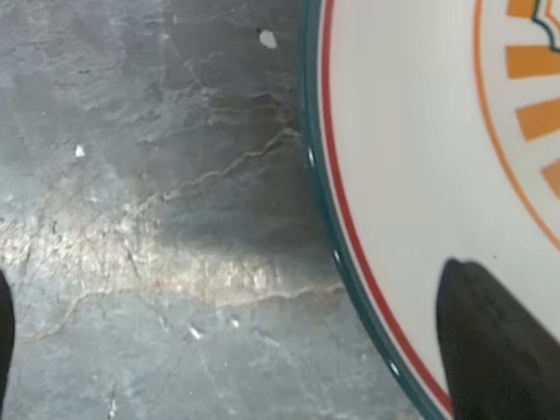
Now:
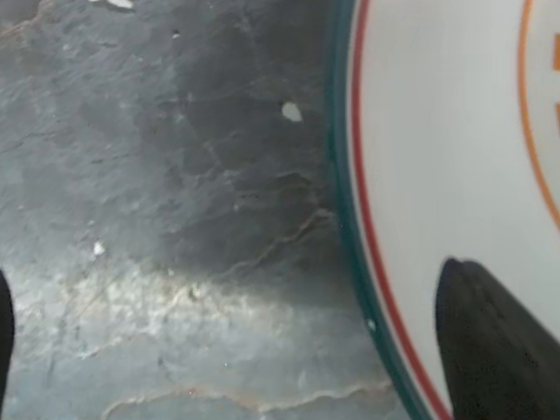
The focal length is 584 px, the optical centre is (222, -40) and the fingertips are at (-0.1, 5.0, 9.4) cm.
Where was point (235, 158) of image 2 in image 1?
[212, 77]
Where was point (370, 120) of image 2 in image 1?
[337, 56]
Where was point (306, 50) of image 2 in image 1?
out of view
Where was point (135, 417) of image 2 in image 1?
[102, 306]
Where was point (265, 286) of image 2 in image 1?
[231, 195]
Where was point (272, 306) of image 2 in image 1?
[236, 213]
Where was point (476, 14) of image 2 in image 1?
out of view
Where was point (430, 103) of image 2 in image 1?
[393, 36]
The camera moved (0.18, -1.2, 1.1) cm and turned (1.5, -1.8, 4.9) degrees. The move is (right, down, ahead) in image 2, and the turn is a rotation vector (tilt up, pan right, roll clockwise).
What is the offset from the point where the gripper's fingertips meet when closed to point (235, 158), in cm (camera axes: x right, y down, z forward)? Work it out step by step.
Match in image 1: (212, 77)
Lens distortion: small
Without the rotation = (212, 77) rotated by (-1.5, 1.8, -4.9) degrees = (241, 93)
Parallax in y = 93 - 158 = -65 px
Pixels from centre = 93 - (-40) = 133 px
Depth = (focal length * move down - pixels from centre * move ahead) / parallax = (584 * (-1.2) - 133 * 1.1) / (-65) = (-700.8 - 146.3) / (-65) = -847.1 / (-65) = 13.0 cm
Right of the camera ≈ 0.3 cm
Down from the camera ≈ 4.1 cm
From the fingertips = (right, down, depth) - fingertips = (0.3, 4.1, 13.0) - (-0.1, 5.0, 9.4) = (0.4, -0.9, 3.6) cm
Would the fingertips close on that exact spot? no
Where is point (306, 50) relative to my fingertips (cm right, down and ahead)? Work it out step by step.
Match in image 1: out of view, so can't triangulate
Depth ≈ 13.9 cm
Right of the camera = (x - centre x) * depth / focal length = (306 - 222) * 13.9 / 584 = 2.0 cm
Down from the camera = (y - centre y) * depth / focal length = (50 - (-40)) * 13.9 / 584 = 2.1 cm
From the fingertips = (right, down, depth) - fingertips = (2.0, 2.1, 13.9) - (-0.1, 5.0, 9.4) = (2.1, -2.9, 4.5) cm
Would the fingertips close on that exact spot? no
